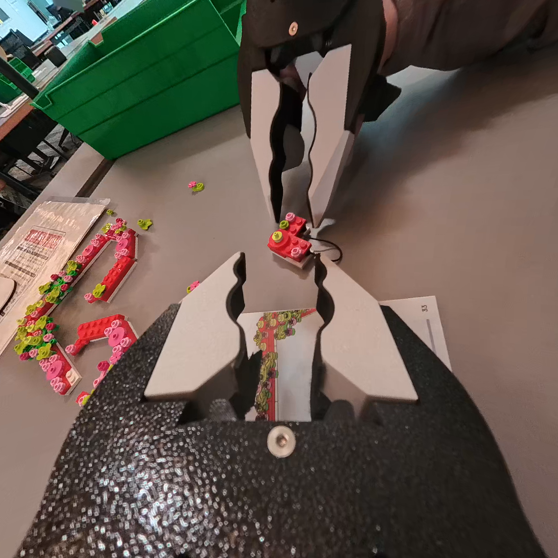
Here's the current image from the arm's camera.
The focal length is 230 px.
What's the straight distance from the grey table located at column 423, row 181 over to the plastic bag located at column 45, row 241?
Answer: ~479mm.
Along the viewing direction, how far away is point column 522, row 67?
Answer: ~185mm.
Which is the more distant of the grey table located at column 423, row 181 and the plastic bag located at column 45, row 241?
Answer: The plastic bag.
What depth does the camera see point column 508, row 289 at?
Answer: ~125mm.
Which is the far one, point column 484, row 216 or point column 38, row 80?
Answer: Point column 38, row 80.
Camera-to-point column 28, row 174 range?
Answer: ~3163mm.
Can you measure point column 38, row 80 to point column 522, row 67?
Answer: ~2181mm.
